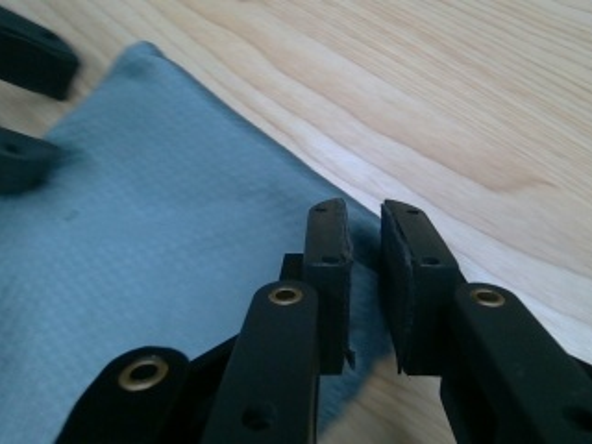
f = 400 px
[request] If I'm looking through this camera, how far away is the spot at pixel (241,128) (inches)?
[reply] 4.8 in
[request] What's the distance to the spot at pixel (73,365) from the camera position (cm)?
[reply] 9.9 cm
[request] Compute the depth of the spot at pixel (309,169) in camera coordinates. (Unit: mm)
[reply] 124 mm
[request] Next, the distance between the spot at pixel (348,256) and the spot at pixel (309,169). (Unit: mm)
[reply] 54 mm
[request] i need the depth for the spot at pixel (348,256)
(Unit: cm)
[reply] 7.5 cm
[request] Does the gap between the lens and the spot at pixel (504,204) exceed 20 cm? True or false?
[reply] False
